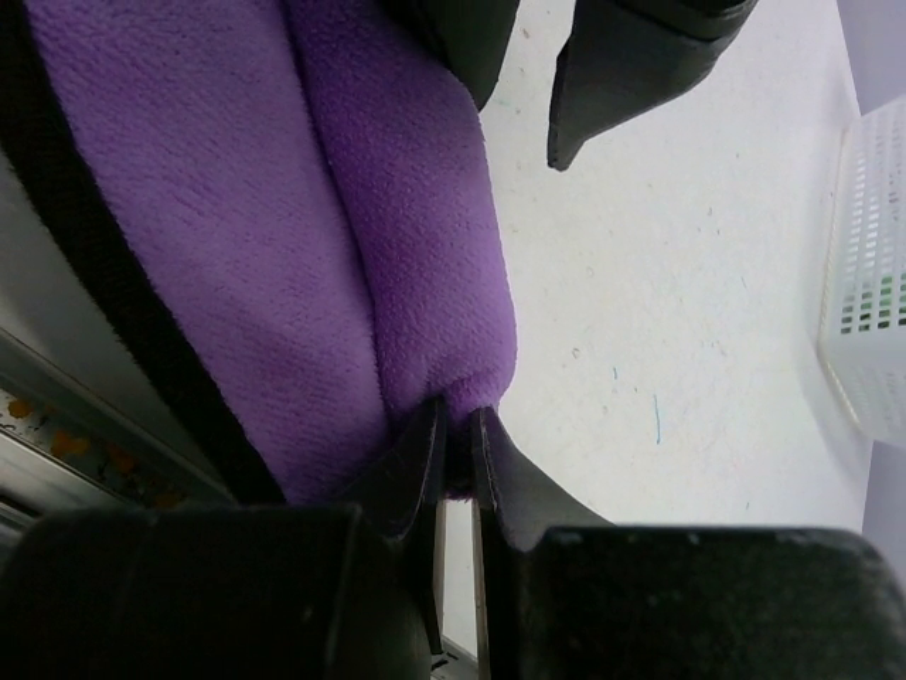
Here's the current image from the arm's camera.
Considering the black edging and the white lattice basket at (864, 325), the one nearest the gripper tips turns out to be the black edging.
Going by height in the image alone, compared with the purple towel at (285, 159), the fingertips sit lower.
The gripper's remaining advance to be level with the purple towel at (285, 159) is 1.9 cm.
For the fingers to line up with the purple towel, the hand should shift 3.5 cm left.
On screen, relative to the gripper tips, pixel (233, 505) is lower.
